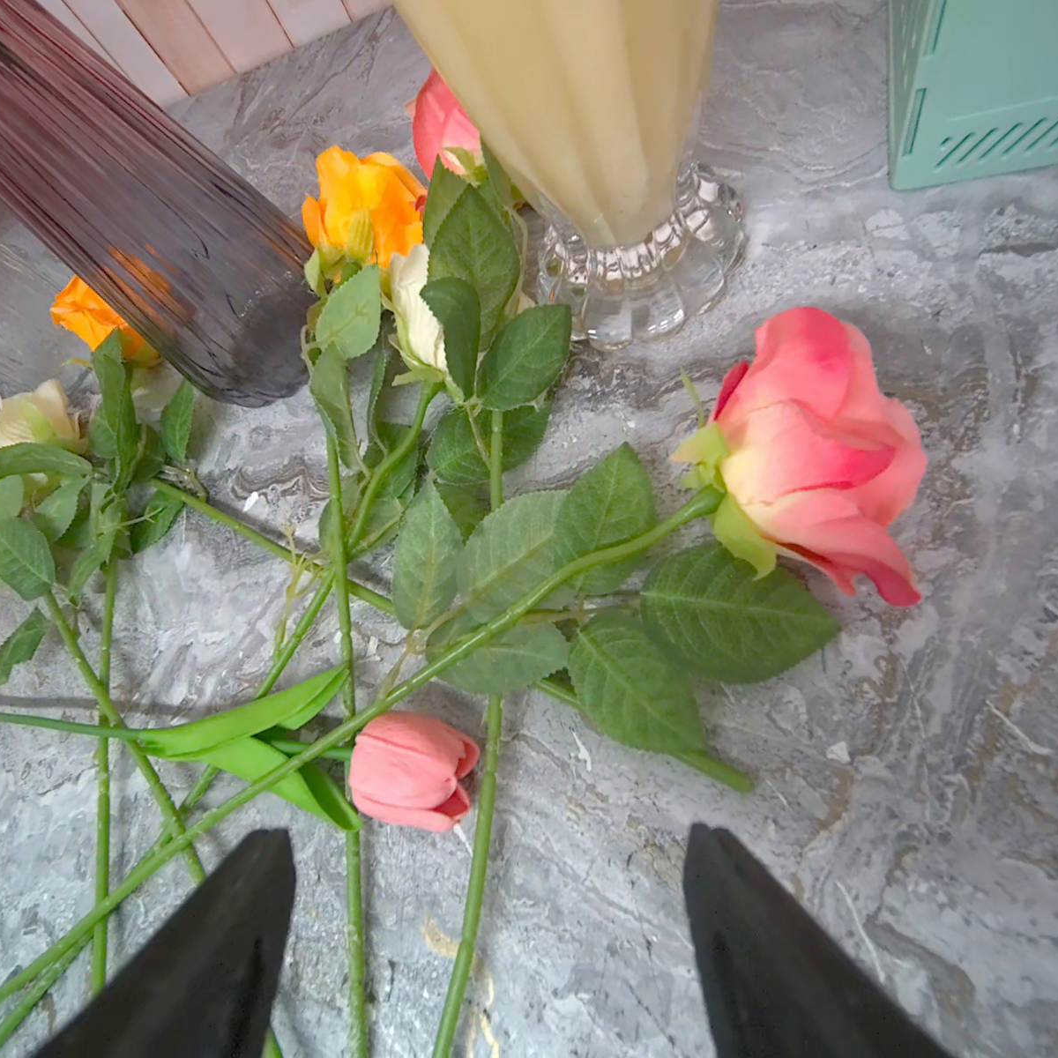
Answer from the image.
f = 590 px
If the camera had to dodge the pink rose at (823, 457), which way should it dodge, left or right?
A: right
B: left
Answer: B
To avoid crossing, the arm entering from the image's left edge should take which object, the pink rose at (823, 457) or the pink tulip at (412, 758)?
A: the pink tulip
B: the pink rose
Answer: A
